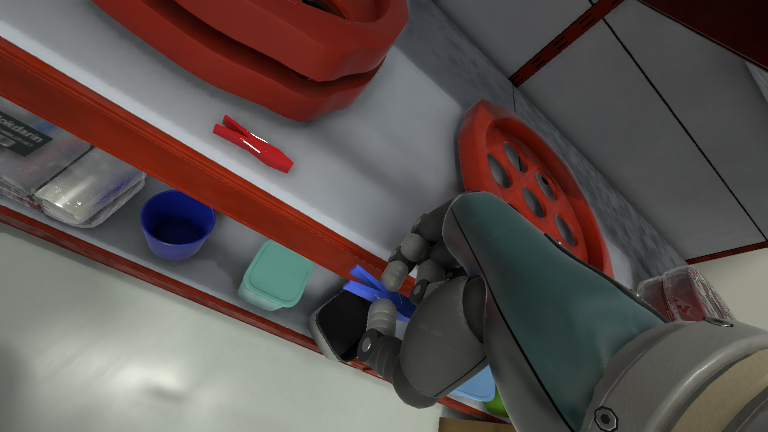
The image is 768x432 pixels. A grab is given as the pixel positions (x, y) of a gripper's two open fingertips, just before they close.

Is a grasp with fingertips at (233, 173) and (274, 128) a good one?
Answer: Yes

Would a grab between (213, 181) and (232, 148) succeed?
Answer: No

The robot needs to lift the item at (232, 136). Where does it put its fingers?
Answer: [[243, 164], [267, 135]]

